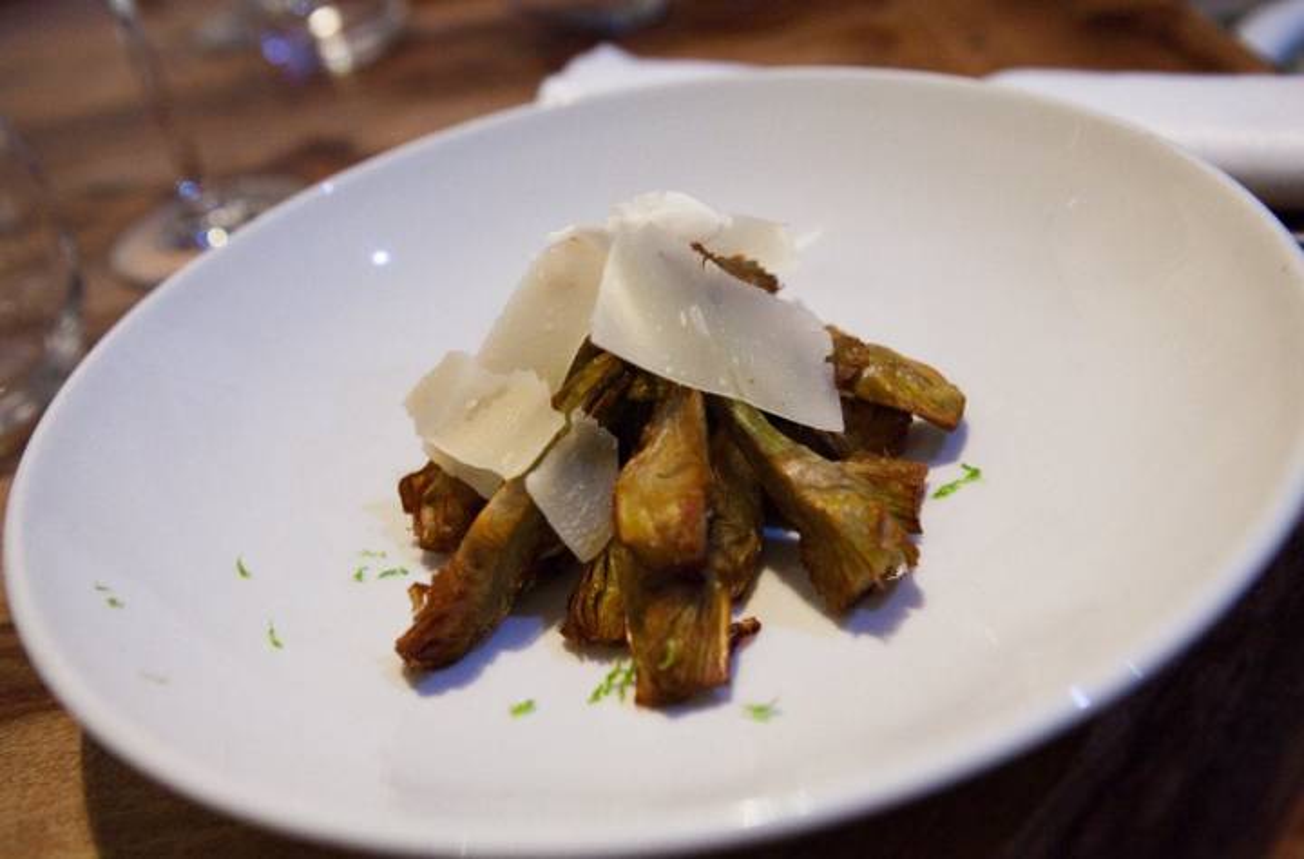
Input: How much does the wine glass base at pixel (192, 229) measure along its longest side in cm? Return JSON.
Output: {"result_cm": 6.7}
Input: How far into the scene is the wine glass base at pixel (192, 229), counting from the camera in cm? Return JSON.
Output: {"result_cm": 59.6}
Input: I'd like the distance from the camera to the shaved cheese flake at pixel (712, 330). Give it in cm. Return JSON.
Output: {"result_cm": 39.3}
